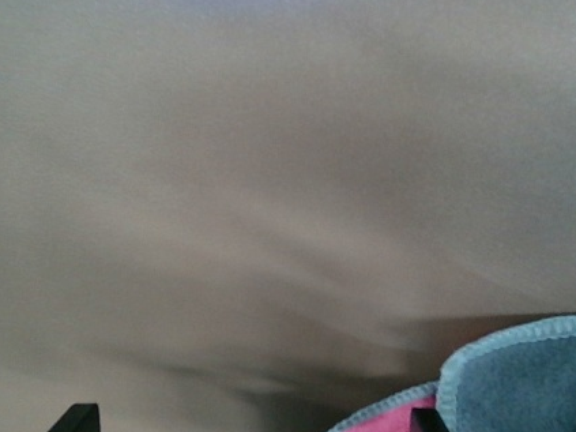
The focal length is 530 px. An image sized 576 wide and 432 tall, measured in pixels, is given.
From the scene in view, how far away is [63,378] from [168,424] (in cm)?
4.0

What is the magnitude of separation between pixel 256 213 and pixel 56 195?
62 mm

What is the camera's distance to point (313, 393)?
177mm

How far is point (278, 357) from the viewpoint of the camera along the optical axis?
17.4cm

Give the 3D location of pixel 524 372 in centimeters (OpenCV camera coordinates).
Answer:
(7.1, 4.7, 15.5)

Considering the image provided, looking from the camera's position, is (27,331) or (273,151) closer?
(273,151)

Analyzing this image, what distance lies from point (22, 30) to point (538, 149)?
14.5 centimetres

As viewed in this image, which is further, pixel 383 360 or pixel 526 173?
pixel 383 360

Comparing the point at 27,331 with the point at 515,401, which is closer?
the point at 515,401

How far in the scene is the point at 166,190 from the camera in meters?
0.157

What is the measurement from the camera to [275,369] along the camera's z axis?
0.175 meters

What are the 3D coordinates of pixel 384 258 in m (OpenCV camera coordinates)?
(0.029, 0.013, 0.159)

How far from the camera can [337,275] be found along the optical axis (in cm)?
16.2

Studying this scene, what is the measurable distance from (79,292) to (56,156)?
4.5cm

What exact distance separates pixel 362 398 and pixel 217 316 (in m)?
0.056

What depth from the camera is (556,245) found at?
15.2cm

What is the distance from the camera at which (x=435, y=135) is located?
0.145m

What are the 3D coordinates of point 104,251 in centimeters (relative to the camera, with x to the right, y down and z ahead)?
(-5.8, 1.1, 16.6)

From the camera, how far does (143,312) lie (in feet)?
0.566

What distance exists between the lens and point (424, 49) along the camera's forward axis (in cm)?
13.8

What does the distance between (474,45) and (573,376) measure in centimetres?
10.0
